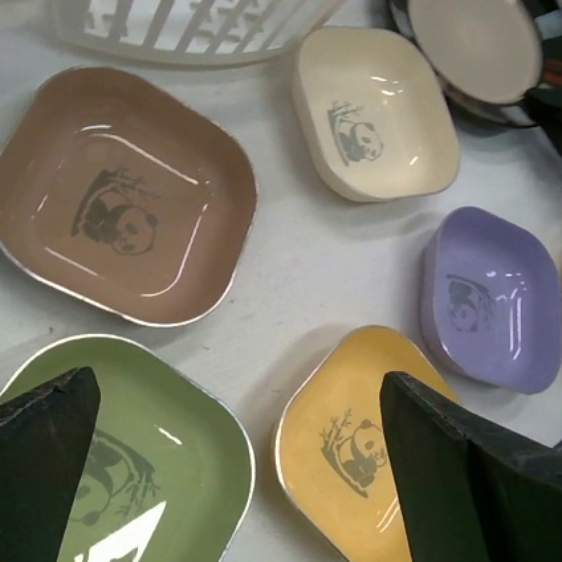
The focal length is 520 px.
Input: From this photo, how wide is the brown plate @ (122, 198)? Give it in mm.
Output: Approximately 141 mm
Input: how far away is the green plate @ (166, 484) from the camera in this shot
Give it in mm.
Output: Approximately 306 mm
